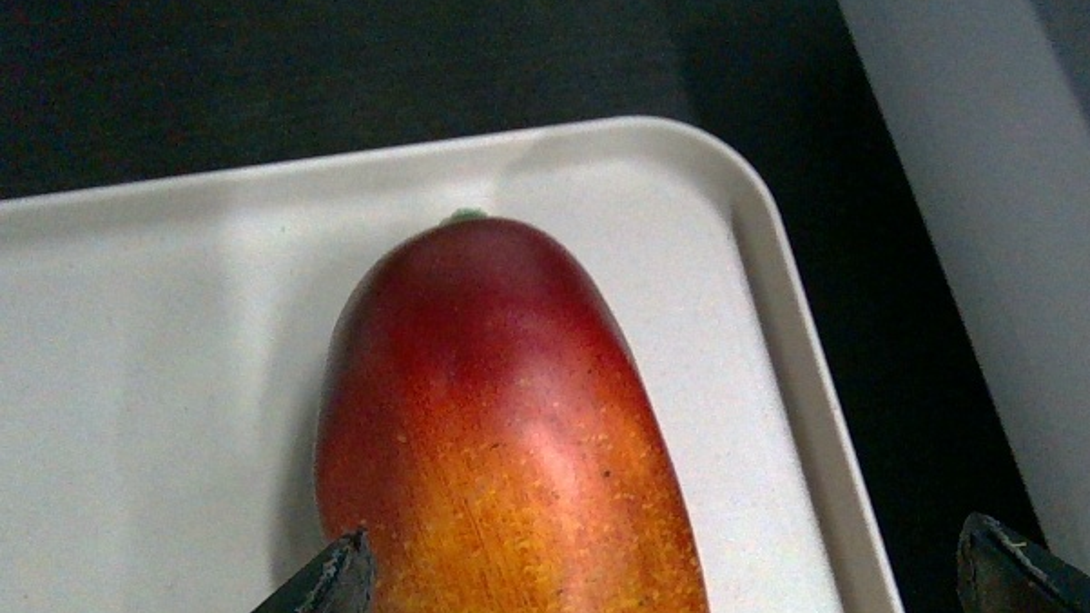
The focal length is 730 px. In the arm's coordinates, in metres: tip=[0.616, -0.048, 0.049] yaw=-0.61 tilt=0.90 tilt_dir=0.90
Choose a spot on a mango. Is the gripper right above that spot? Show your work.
Mango: pixel (517, 526)
Where the gripper would land: (653, 551)
Error right in the image ≈ -0.020 m
Error up in the image ≈ 0.003 m
Image right, in the arm's axes = (cos(yaw), sin(yaw)) = (cos(-0.61), sin(-0.61)) = (0.820, -0.573)
Image up, in the arm's axes = (-sin(yaw), cos(yaw)) = (0.573, 0.820)
Move = error right * image right + error up * image up = -0.020 * (0.820, -0.573) + 0.003 * (0.573, 0.820) = (-0.015, 0.014) m
New position = tip + move = (0.616, -0.048) + (-0.015, 0.014) = (0.601, -0.034) m
Distance to move = sqrt((-0.015)^2 + 0.014^2) = 0.021 m
Lined up (within 0.02 m)? 0.021 >= 0.02, so no
